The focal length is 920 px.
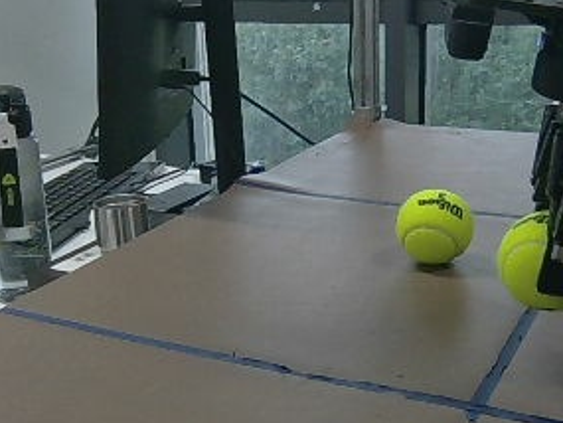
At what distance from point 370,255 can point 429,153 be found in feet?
1.332

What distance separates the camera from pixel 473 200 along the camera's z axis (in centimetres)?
101.1

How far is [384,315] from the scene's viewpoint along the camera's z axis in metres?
0.718

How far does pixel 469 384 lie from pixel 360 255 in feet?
0.869

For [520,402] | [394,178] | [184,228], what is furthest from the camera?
[394,178]

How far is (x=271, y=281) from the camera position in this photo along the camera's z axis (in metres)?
0.797

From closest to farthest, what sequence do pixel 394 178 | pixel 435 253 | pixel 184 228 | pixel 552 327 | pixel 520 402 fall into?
pixel 520 402
pixel 552 327
pixel 435 253
pixel 184 228
pixel 394 178

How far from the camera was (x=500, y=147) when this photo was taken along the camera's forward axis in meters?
1.250

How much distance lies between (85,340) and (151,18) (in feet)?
1.768

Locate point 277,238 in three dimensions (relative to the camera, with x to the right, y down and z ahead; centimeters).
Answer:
(-0.4, 2.7, 90.9)

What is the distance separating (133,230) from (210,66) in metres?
0.332

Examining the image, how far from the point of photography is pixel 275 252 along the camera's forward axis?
870 millimetres

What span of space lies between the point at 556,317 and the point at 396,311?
122 mm

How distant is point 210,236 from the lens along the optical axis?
923 mm

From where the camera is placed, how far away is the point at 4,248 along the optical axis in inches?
39.59

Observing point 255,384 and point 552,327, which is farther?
point 552,327

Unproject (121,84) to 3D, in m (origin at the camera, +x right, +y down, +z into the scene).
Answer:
(-0.177, -0.141, 1.022)

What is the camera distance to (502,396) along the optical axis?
1.933 ft

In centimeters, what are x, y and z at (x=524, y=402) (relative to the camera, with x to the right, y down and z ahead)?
(15.4, 12.1, 58.0)

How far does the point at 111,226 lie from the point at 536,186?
1.706ft

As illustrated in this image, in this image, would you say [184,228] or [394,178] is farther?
[394,178]

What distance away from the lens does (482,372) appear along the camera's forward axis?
62.0 centimetres
